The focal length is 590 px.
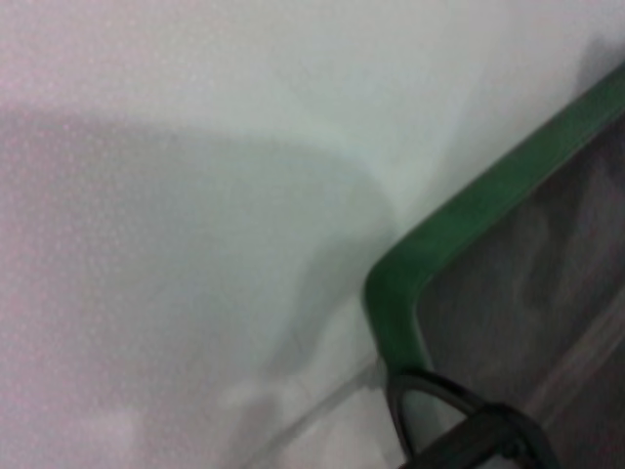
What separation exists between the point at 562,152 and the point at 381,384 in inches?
3.15

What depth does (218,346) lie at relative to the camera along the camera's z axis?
12.2 cm

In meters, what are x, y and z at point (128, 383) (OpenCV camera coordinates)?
(-0.036, 0.028, 0.113)

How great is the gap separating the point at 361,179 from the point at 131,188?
54 millimetres

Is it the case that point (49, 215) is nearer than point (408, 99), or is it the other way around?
point (49, 215)

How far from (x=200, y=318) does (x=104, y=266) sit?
0.073 feet

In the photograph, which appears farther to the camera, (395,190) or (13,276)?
(395,190)

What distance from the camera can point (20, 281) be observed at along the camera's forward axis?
9.9cm

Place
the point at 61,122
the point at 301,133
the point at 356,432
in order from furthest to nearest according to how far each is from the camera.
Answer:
1. the point at 356,432
2. the point at 301,133
3. the point at 61,122

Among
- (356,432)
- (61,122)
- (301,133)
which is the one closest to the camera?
(61,122)

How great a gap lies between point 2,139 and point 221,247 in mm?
43

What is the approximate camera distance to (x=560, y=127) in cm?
17.3

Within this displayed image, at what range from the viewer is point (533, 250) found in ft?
0.580

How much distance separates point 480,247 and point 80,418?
10.6 centimetres

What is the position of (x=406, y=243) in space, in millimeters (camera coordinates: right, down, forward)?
(22, 2, 147)

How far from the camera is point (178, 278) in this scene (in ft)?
0.374

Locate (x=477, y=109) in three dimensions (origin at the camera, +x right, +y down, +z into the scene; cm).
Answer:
(4.2, -3.3, 15.7)

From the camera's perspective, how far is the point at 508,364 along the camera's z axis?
0.180 metres

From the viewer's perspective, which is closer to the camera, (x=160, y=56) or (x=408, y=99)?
(x=160, y=56)

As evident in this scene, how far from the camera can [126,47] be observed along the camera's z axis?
3.96 inches

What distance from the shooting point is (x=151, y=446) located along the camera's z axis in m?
0.118

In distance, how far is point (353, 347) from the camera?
14.7cm

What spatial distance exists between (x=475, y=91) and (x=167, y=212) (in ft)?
0.290
